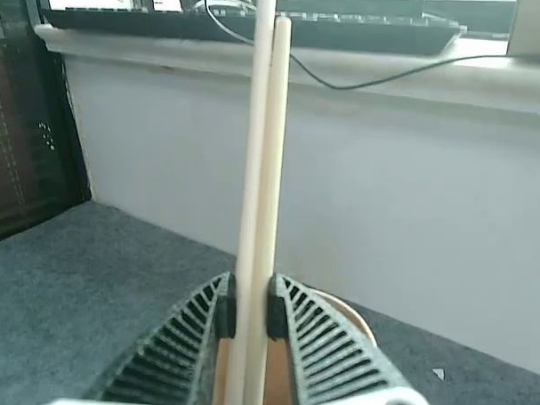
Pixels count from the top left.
From the lens, the point at (536, 287) is about 327 mm away.
From the lens, the point at (431, 46) is about 287 mm away.
Measured point to point, the point at (134, 222) and the point at (300, 182) are 306 mm apart.
Given the point at (318, 261) and the point at (134, 222), the farther one from the lens is the point at (134, 222).
The point at (300, 182) is at a depth of 425 mm.
The distance from the camera to the point at (376, 92) is 318 mm.
Looking through the camera, the point at (411, 148) is about 341 mm away.
